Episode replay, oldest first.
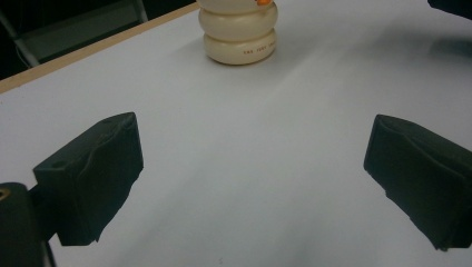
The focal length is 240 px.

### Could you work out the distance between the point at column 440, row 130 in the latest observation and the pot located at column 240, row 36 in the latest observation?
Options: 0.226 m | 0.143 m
0.226 m

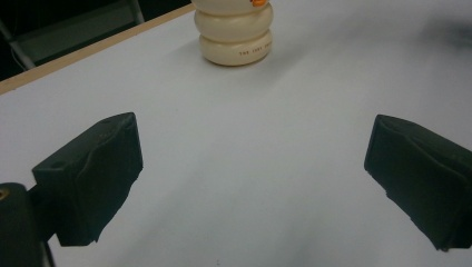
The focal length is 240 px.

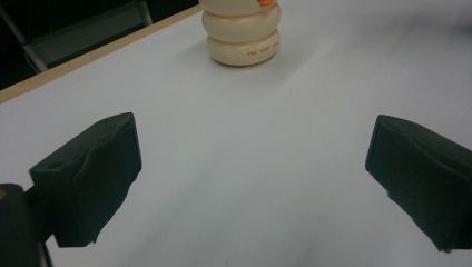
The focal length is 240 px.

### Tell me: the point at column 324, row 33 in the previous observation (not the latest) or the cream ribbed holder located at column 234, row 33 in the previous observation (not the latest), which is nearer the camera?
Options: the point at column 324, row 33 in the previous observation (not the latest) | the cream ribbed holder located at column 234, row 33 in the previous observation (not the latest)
the cream ribbed holder located at column 234, row 33 in the previous observation (not the latest)

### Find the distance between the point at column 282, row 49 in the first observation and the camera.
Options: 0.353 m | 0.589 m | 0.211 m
0.353 m

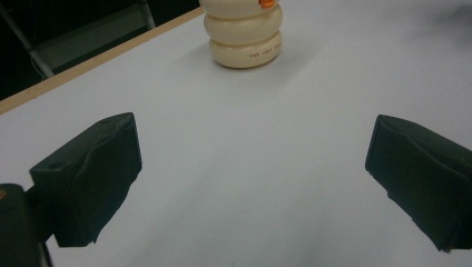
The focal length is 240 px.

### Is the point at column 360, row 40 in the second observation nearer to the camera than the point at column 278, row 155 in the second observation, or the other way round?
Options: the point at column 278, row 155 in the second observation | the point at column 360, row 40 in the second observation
the point at column 278, row 155 in the second observation

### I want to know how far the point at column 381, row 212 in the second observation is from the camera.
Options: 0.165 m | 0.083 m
0.165 m

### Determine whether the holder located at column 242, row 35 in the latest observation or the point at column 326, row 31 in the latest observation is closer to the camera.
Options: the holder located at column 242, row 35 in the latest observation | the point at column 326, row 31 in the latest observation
the holder located at column 242, row 35 in the latest observation

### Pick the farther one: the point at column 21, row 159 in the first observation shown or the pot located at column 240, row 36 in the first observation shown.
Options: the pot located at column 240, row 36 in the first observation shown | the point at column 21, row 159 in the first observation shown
the pot located at column 240, row 36 in the first observation shown

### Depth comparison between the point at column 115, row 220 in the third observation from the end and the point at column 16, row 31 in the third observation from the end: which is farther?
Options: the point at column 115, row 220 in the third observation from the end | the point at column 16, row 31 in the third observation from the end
the point at column 16, row 31 in the third observation from the end

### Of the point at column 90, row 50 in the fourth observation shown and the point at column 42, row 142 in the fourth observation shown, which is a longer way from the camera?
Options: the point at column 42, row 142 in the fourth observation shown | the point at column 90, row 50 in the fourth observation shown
the point at column 90, row 50 in the fourth observation shown

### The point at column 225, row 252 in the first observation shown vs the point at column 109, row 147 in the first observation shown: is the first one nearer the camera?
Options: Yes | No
No

